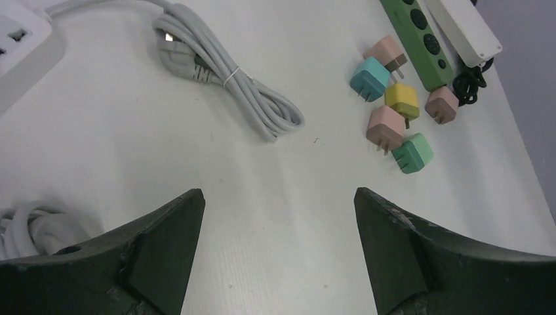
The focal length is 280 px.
pos of the green plug relative to cam, x right, y down, z forward, in centimetres
Answer: [17.2, -0.5, 36.9]
in camera coordinates (x right, y down, z forward), what is the position of the white power strip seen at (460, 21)? use centimetres.
Answer: [30.8, -23.7, 48.5]
